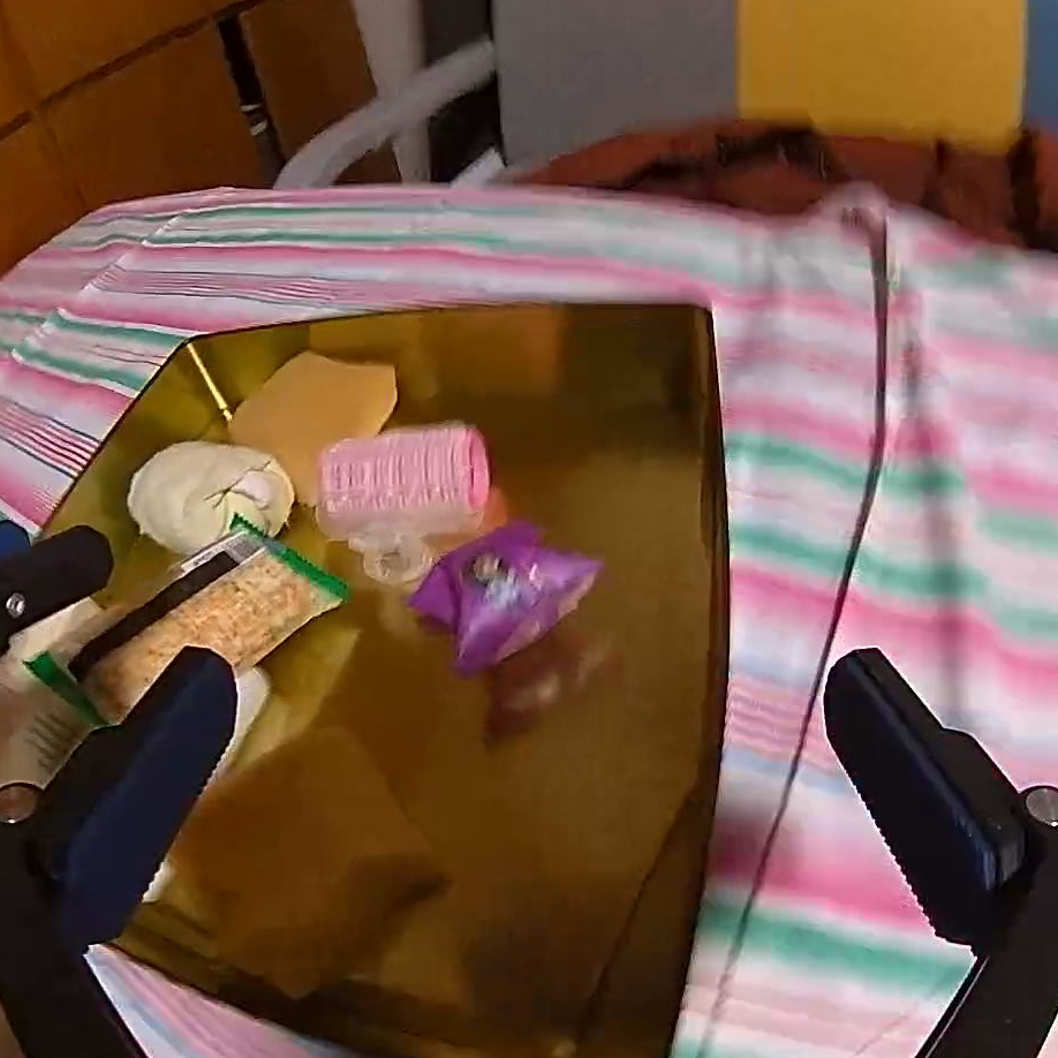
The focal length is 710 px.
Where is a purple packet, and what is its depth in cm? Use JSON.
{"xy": [496, 590], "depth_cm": 21.9}
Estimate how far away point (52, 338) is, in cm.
51.9
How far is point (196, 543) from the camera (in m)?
0.266
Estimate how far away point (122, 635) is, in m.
0.207
